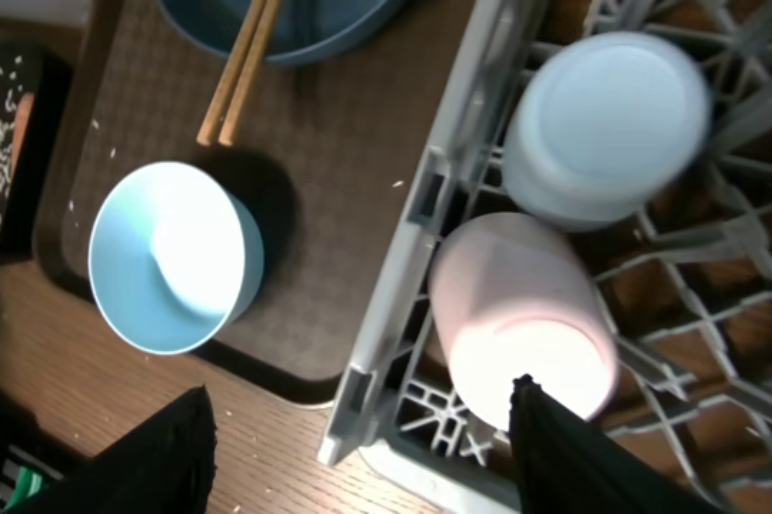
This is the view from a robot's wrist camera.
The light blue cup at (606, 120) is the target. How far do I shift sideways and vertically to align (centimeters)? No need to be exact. right by 8 cm, up by 5 cm
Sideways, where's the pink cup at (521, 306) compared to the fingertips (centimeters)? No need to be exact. right by 6 cm
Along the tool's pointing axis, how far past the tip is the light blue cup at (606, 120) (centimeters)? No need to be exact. 8 cm
